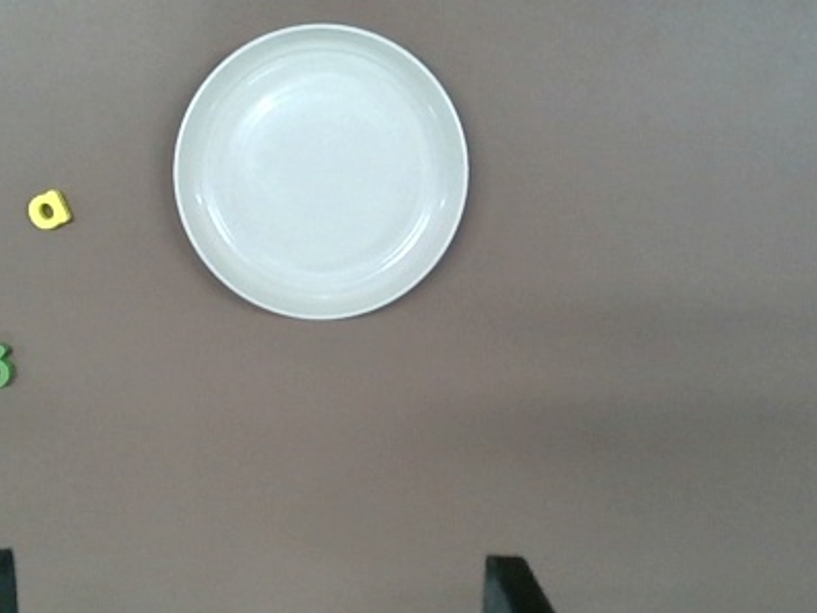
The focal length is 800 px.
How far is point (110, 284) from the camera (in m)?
0.580
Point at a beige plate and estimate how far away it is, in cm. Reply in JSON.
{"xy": [324, 173], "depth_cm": 55.7}
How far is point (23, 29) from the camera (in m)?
0.545
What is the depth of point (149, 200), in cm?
56.7
